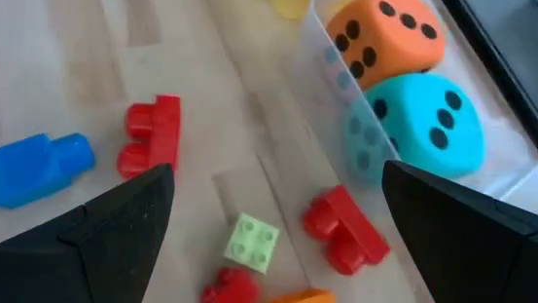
If a vertical line is drawn on the image halfway between the red two-stud block at x=337, y=224 and the light green block at x=250, y=247, is the red two-stud block at x=337, y=224 to its right or left?
right
If the light green block at x=250, y=247 and the red two-stud block at x=337, y=224 swapped places, which one would move rightward in the picture, the red two-stud block at x=337, y=224 or the light green block at x=250, y=247?
the light green block
